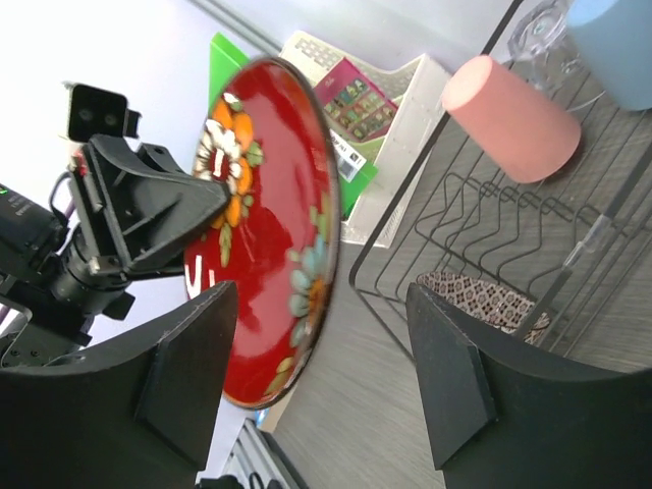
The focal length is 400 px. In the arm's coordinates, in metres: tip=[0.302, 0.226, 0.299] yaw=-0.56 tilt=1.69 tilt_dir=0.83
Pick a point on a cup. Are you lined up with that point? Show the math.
Cup: at (528, 134)
Where the gripper would land if it went straight down: (320, 292)
Gap right in the image: about 0.079 m
Gap up in the image: about 0.263 m
Image right, in the arm's axes = (cos(yaw), sin(yaw)) = (cos(-0.56), sin(-0.56)) = (0.847, -0.531)
Image up, in the arm's axes = (-sin(yaw), cos(yaw)) = (0.531, 0.847)
Move = gap right * image right + gap up * image up = 0.079 * (0.847, -0.531) + 0.263 * (0.531, 0.847) = (0.207, 0.181) m
Goal = tip + move = (0.302, 0.226) + (0.207, 0.181) = (0.509, 0.407) m
Distance to move = sqrt(0.207^2 + 0.181^2) = 0.275 m
Lined up (within 0.02 m)? 0.275 >= 0.02, so no
